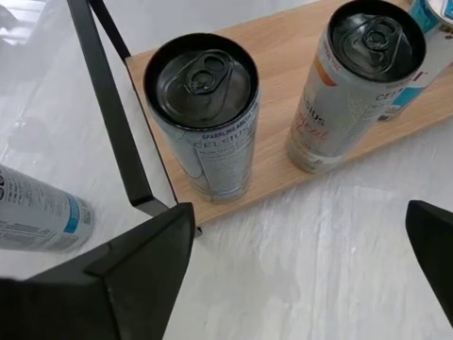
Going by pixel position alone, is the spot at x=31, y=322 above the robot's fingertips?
no
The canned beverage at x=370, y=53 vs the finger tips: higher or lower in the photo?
higher
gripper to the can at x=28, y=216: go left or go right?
left
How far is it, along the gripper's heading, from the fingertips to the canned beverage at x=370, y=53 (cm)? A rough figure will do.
8 centimeters
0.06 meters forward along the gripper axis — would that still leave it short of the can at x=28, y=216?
yes
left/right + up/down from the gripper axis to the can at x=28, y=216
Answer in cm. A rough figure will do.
left: 18 centimeters and down: 5 centimeters
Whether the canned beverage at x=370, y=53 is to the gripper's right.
yes
